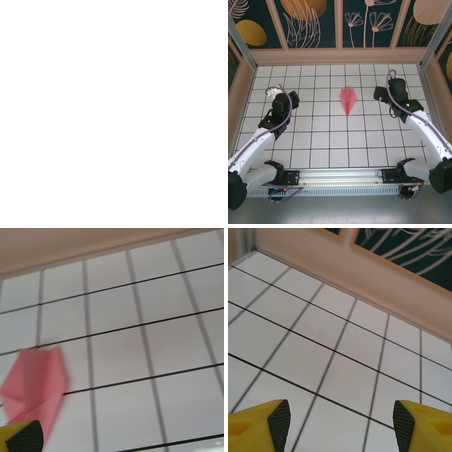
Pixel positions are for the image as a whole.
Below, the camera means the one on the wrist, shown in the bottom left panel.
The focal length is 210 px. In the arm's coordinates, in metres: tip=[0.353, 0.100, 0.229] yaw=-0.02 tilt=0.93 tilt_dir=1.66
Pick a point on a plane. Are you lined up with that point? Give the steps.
Plane: pixel (35, 386)
Spot straight below the gripper: (161, 446)
Offset right in the image ~ -0.199 m
Offset up in the image ~ 0.092 m
Image right, in the arm's axes = (cos(yaw), sin(yaw)) = (cos(-0.02), sin(-0.02)) = (1.000, -0.020)
Image up, in the arm's axes = (-sin(yaw), cos(yaw)) = (0.020, 1.000)
Move = offset right * image right + offset up * image up = -0.199 * (1.000, -0.020) + 0.092 * (0.020, 1.000) = (-0.197, 0.096) m
Goal = tip + move = (0.353, 0.100) + (-0.197, 0.096) = (0.156, 0.196) m
Distance to move = sqrt((-0.197)**2 + 0.096**2) = 0.219 m
Lined up (within 0.02 m)? 0.219 >= 0.02, so no
